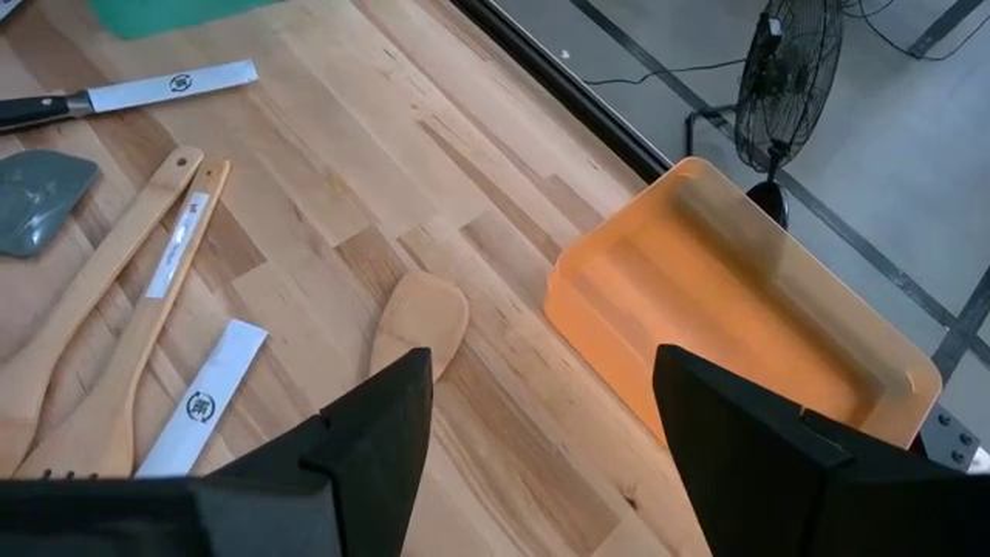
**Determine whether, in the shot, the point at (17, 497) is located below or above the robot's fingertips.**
below

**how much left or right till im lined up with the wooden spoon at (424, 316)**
2.8in left

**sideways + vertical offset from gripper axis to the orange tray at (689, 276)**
6.0in right, then 3.9in down

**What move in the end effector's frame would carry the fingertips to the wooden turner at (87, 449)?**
10.2in left, then 5.6in down, then 5.6in forward

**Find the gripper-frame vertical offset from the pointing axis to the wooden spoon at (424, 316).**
4.2in down

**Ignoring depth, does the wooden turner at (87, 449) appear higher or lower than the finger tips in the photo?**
lower

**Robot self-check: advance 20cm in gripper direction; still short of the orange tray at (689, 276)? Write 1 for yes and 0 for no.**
1

